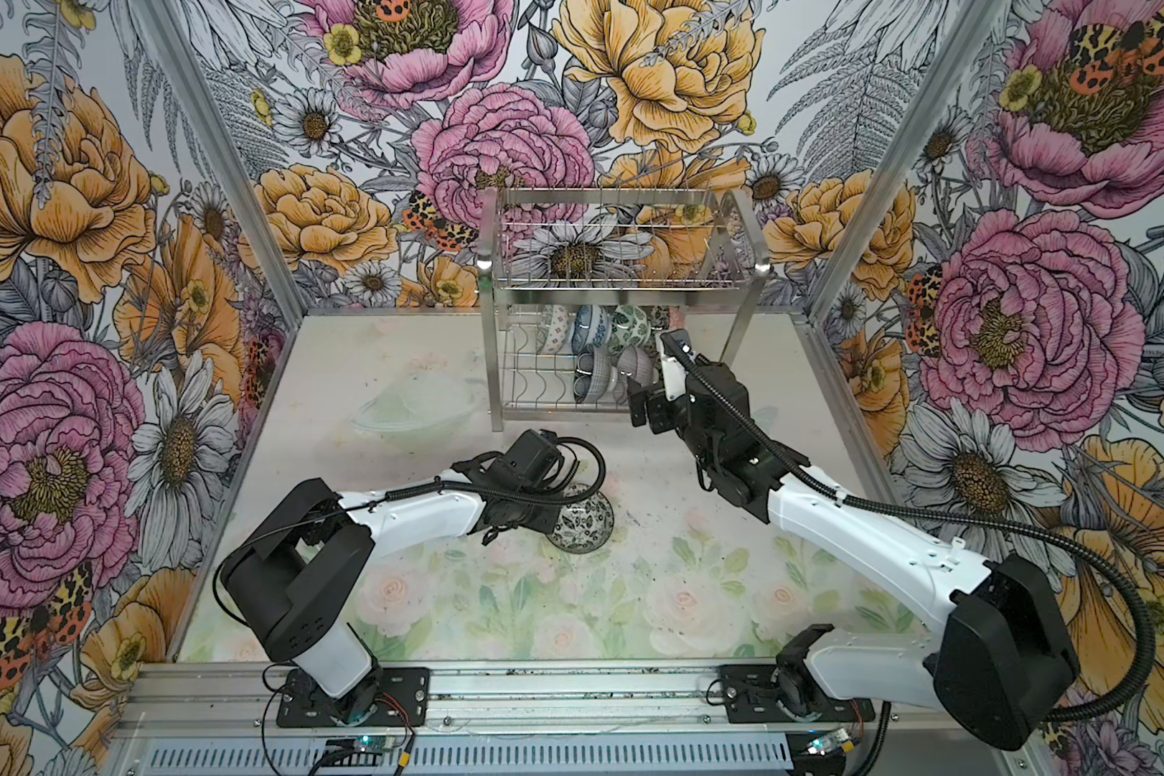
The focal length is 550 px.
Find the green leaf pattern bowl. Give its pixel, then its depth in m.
(633, 326), 1.043 m
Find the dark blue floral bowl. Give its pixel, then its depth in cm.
(583, 362), 106.1 cm
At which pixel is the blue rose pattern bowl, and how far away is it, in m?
(580, 317), 1.144 m
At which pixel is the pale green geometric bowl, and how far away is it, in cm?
(555, 316), 104.0 cm
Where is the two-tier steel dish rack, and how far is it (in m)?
(583, 283), 1.221 m
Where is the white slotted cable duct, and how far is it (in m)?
(156, 757), 0.710 m
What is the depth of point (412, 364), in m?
1.125
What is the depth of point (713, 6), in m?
0.817
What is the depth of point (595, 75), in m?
0.888
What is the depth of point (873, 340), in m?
1.086
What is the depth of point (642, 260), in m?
1.174
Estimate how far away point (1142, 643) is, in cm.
41.4
